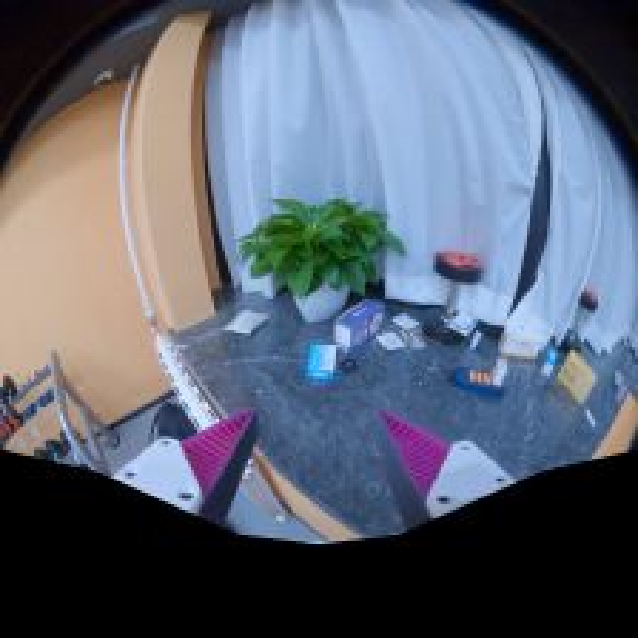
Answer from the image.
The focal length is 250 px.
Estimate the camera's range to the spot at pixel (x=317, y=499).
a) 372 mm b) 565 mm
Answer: a
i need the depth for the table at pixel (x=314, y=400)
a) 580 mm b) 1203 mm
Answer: a
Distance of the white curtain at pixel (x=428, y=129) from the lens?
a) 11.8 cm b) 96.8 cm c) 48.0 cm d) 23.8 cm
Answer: c
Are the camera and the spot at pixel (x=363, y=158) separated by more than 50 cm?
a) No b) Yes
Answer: b
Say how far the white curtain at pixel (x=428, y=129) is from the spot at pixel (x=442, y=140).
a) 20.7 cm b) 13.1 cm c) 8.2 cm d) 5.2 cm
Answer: d
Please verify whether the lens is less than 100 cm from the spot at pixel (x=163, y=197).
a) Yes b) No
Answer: a
